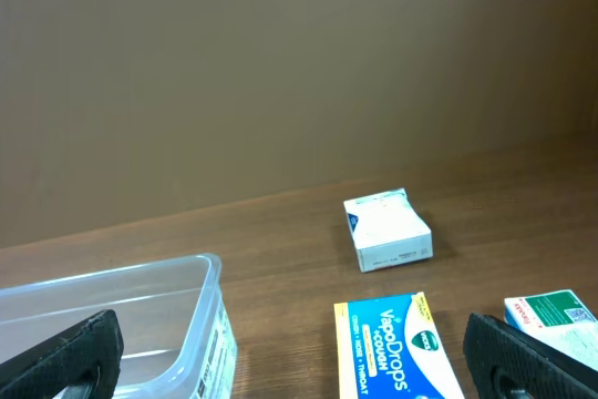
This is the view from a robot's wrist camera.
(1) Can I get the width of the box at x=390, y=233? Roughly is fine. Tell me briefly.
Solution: Around 8 cm, I'd say.
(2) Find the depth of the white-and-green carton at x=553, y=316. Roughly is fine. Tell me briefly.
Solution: Maybe 27 cm.
